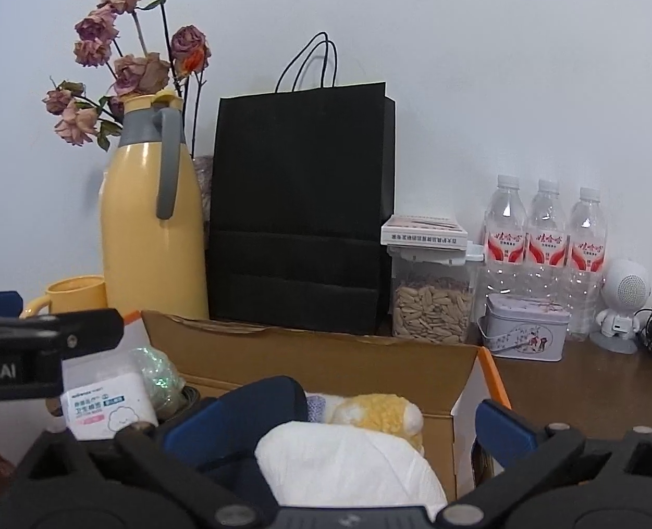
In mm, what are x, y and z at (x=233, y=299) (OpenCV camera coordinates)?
(-136, 50, 555)

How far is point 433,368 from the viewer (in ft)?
0.98

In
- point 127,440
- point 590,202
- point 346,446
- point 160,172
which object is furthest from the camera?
point 590,202

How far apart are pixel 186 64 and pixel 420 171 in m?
0.36

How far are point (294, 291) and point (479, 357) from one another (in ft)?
0.97

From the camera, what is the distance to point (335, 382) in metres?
0.32

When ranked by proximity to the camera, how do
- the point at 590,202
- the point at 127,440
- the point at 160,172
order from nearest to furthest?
the point at 127,440 < the point at 160,172 < the point at 590,202

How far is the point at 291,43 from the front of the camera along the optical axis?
22.72 inches

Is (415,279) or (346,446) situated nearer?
(346,446)

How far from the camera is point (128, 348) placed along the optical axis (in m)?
0.33

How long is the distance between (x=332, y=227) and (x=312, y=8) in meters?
0.40

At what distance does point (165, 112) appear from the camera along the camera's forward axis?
375 millimetres

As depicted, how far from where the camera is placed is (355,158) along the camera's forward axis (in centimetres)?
46.9

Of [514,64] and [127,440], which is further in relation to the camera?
[514,64]

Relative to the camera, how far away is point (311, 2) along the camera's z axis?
553mm

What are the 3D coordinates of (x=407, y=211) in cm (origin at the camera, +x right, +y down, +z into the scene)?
(12.3, -8.2, 57.5)

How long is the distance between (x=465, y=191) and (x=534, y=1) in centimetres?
35.9

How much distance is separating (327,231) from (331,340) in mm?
211

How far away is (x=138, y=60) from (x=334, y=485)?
0.54 meters

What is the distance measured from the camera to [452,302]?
447mm

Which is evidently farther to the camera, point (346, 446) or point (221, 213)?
point (221, 213)

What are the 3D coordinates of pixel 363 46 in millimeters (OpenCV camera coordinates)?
(54, -351, 546)

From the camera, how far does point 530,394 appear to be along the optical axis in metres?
0.34
